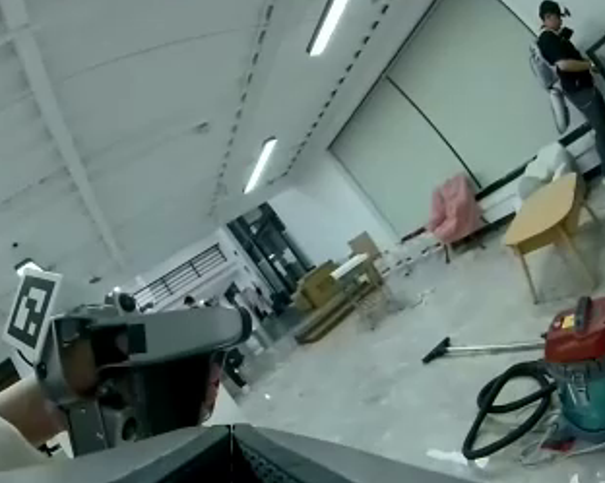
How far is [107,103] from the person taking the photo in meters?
1.811

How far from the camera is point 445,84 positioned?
11.739 feet

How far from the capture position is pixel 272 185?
559.9 cm

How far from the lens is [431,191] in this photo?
4459 millimetres

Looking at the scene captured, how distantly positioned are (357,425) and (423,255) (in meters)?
3.319

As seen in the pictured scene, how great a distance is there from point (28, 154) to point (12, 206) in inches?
21.98

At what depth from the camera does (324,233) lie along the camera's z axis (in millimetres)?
6454

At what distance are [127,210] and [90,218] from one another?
1.617 feet

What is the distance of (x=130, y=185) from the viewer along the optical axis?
276.6 cm

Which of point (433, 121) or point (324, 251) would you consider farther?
point (324, 251)

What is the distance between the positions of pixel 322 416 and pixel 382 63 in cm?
423.5

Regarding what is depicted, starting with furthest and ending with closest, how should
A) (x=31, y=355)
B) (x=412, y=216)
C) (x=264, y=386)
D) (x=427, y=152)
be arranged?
(x=412, y=216) → (x=427, y=152) → (x=264, y=386) → (x=31, y=355)

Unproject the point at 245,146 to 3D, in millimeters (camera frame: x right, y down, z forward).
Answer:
(-703, -1249, 3745)

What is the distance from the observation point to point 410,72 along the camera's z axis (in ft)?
12.480

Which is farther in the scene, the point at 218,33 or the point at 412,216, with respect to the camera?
the point at 412,216

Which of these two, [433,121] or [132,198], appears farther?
[433,121]

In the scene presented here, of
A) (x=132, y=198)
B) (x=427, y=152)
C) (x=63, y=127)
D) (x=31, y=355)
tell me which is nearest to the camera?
(x=31, y=355)

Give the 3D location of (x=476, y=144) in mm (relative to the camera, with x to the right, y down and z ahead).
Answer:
(2244, -1260, 3681)

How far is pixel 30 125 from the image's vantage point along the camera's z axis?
4.528 feet

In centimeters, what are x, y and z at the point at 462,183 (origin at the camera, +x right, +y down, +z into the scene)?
(207.7, -77.4, 378.8)

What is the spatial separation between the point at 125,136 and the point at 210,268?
4.003m

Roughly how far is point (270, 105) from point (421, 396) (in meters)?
3.399

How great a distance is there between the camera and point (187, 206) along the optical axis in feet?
13.419
